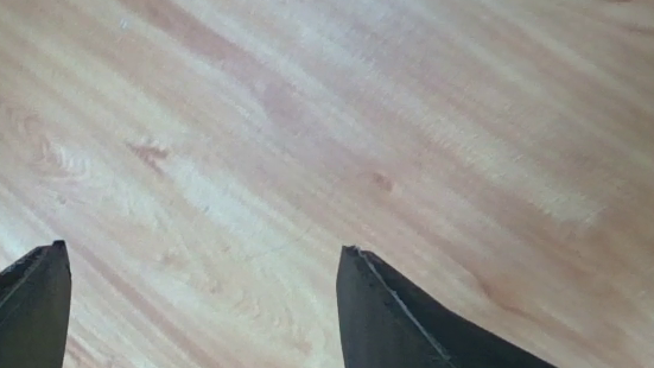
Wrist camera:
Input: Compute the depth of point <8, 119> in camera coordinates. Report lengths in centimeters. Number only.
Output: 38.0
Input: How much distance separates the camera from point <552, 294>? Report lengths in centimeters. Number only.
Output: 29.1
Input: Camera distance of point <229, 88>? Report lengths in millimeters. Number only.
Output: 319
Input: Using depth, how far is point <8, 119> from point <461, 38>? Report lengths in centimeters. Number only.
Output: 23.7
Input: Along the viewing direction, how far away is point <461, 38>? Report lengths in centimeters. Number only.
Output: 27.4
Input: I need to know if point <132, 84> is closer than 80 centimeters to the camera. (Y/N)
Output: Y.
